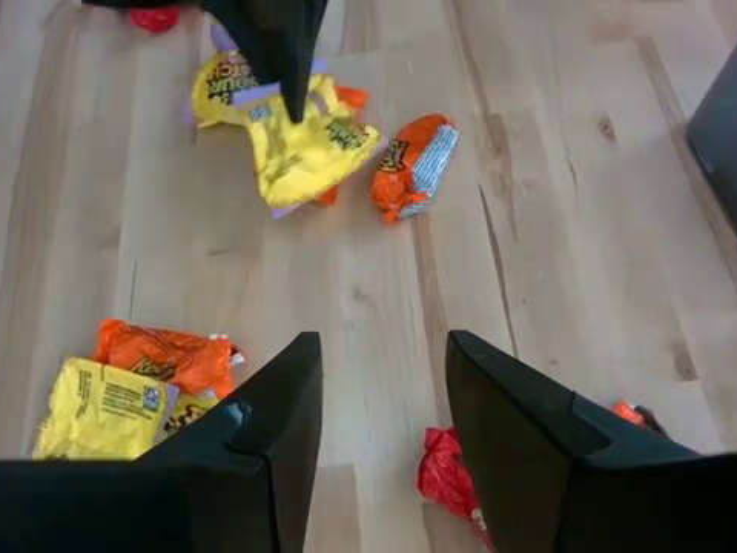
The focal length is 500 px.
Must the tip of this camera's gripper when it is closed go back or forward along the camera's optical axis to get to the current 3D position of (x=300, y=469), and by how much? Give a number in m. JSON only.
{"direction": "back", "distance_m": 0.035}

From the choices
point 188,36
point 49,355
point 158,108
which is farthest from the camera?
point 188,36

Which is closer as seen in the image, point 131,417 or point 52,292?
point 131,417

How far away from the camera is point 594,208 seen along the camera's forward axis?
29.0 centimetres

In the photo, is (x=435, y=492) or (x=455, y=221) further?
(x=455, y=221)

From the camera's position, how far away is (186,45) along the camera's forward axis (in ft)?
1.16

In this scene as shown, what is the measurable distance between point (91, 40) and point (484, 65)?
288 millimetres

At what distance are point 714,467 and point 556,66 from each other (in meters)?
0.34

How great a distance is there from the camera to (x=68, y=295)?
0.943 ft

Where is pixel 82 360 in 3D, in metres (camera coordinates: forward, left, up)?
(0.254, 0.149, -0.044)

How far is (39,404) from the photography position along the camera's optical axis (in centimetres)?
26.5

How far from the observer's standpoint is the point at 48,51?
362 millimetres

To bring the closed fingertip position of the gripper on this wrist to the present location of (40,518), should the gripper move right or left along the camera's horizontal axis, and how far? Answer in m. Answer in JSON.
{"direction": "left", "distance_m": 0.029}

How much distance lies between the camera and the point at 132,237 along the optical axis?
0.30 metres

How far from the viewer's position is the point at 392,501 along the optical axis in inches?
9.45

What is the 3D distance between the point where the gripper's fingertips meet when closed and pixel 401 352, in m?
0.16

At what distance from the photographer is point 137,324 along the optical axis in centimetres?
27.8

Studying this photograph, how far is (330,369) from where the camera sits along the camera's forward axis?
10.40 inches

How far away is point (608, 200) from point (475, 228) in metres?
0.08

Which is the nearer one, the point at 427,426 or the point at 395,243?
the point at 427,426

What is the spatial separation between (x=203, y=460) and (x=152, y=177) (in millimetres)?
298

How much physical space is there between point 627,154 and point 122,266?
0.31m

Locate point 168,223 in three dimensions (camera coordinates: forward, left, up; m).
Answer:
(0.301, 0.123, 0.032)

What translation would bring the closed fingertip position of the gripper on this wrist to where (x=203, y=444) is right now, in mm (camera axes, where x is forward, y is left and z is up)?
(-51, 26, -2)

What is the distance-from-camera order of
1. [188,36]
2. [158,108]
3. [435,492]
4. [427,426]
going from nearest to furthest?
[435,492], [427,426], [158,108], [188,36]

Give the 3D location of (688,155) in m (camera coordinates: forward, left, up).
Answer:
(0.300, -0.188, 0.071)
